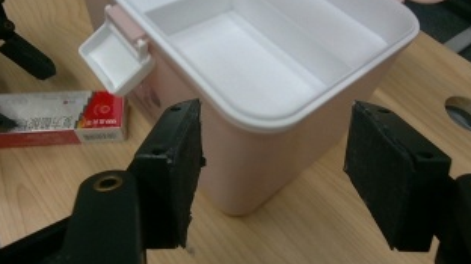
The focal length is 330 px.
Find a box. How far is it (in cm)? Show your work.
Location: (68, 116)
Endpoints: (23, 94), (26, 145)
Size in pixels = √((26 − 23)² + (145 − 94)²) = 51 px
True size ≈ 4.3 cm
Depth = focal length × true size ÷ size in pixels = 330 × 4.3 ÷ 51 = 27.8 cm
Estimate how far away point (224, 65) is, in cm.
20.6
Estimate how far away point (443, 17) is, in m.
1.585
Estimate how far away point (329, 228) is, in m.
0.257
